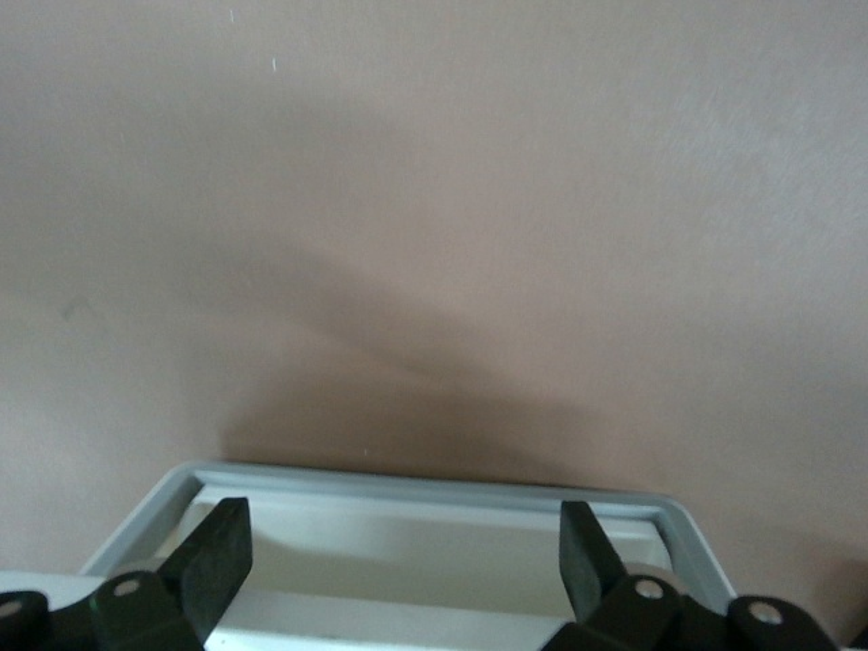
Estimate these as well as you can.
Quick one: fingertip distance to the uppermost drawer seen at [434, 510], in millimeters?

The gap is 123 millimeters.

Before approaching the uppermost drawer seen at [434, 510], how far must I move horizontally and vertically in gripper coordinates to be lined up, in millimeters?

It's 8 millimeters to the right and 44 millimeters down in the gripper's frame.

